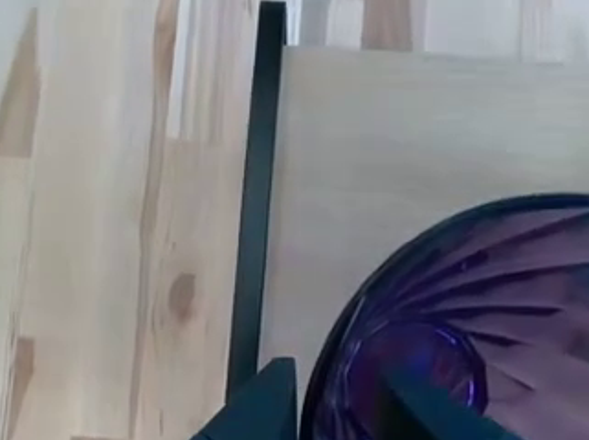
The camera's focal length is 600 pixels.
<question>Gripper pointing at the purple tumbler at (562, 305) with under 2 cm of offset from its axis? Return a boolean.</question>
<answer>false</answer>
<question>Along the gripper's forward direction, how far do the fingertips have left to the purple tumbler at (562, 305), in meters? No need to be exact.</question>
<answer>0.02</answer>
